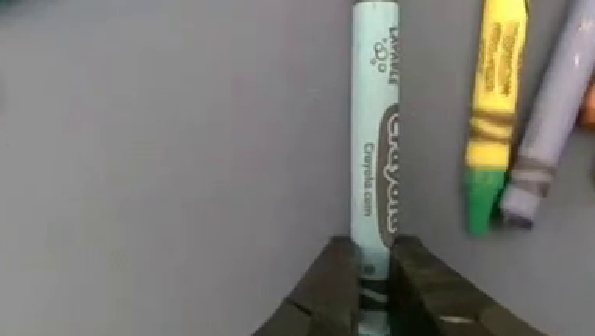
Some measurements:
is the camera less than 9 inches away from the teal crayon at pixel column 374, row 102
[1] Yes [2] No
1
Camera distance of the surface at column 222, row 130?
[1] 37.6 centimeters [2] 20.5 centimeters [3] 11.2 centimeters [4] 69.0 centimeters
3
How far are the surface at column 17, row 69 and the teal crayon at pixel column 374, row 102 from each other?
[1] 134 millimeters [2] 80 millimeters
2
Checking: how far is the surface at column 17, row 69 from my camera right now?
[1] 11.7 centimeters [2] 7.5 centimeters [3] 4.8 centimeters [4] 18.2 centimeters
1
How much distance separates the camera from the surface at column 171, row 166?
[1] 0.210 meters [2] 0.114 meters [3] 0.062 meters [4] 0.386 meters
2
